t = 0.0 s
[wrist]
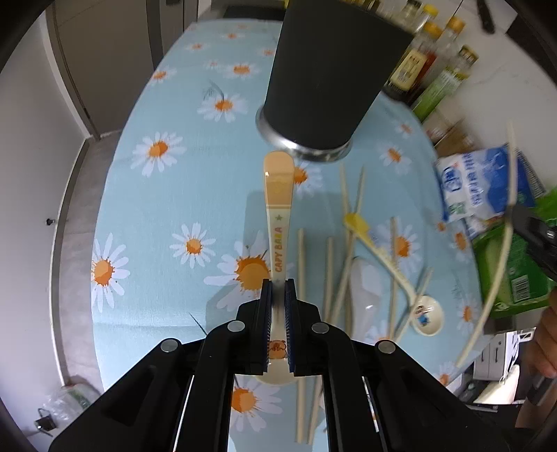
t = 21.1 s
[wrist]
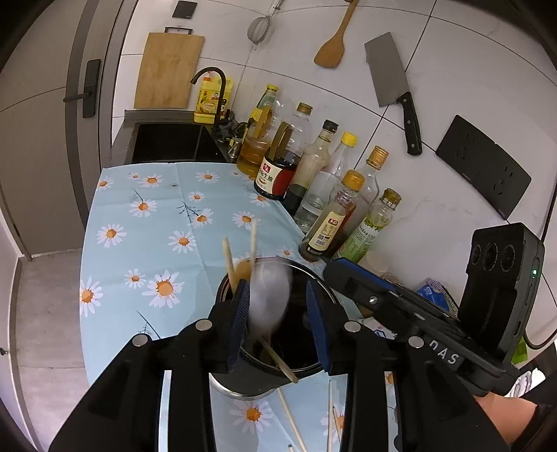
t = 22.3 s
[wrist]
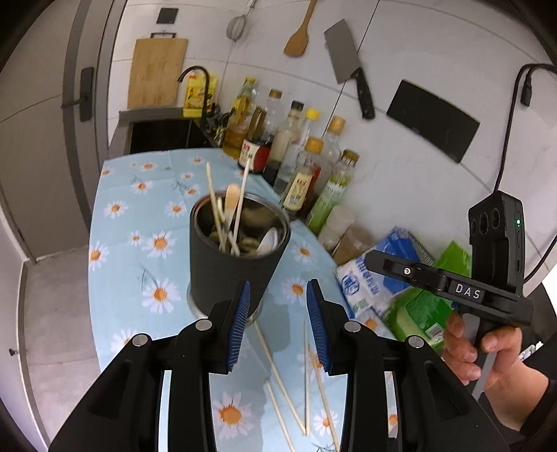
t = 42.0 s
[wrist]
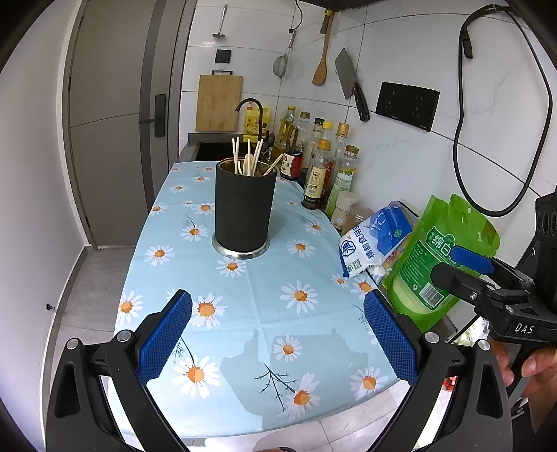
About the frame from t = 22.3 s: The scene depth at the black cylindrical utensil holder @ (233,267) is 19.1 centimetres.
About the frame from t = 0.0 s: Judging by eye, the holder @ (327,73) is 12.7 centimetres from the camera.
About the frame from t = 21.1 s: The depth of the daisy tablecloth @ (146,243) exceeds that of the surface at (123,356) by 27.7 centimetres.
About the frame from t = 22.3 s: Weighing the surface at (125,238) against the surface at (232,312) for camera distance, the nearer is the surface at (232,312).
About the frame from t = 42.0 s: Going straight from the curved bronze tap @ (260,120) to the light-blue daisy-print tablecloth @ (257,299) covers 104.0 centimetres.
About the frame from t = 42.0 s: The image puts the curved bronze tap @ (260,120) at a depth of 107.5 centimetres.
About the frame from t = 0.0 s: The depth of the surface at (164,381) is 4.8 centimetres.
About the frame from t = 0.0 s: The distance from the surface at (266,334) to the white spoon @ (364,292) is 10.5 centimetres.
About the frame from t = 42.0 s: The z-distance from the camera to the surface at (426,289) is 29.2 centimetres.
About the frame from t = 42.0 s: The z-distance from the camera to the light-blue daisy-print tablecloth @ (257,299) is 33.3 centimetres.
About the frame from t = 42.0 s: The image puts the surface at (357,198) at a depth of 50.4 centimetres.
